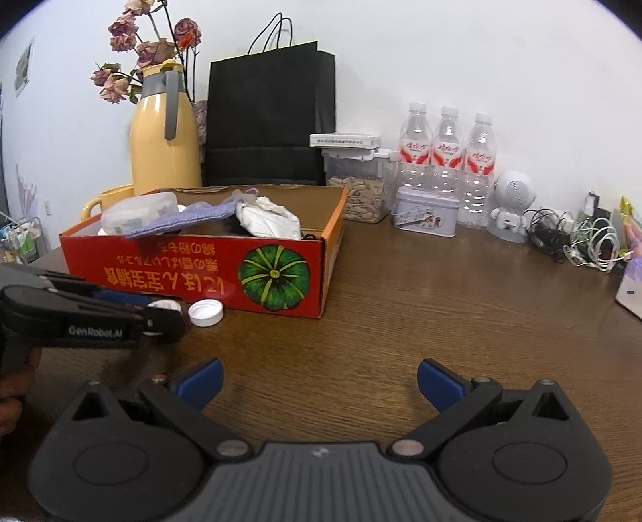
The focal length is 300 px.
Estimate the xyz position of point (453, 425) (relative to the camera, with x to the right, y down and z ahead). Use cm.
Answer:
(3.2, 3.3, 6.3)

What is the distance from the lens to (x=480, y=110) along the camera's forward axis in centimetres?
44.4

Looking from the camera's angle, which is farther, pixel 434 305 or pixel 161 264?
pixel 434 305

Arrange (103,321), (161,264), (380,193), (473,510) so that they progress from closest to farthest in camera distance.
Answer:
(473,510) < (103,321) < (161,264) < (380,193)

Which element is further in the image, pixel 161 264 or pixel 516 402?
pixel 161 264

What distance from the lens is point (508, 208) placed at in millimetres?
471

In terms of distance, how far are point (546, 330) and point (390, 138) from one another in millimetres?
464

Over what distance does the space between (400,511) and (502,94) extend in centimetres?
65.4

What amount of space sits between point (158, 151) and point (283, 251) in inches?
15.28

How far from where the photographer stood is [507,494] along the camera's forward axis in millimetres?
36

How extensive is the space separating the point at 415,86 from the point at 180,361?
1.956 feet

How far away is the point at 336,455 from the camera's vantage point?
53 mm

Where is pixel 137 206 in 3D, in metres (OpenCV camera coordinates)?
(-0.212, -0.095, 0.286)

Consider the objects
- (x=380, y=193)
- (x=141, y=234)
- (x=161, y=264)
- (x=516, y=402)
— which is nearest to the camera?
(x=516, y=402)

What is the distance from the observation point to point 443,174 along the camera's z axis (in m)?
0.487

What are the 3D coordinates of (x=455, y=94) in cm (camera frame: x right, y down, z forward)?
(25.8, -37.8, 44.6)

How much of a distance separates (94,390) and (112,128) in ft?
3.570

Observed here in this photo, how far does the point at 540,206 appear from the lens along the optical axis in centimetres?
48.0

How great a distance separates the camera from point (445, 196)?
0.448 metres

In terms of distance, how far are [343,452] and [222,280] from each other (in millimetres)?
212

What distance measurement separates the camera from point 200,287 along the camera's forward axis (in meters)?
0.251

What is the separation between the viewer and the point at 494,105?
16.79 inches

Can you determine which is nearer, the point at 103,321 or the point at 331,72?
the point at 103,321
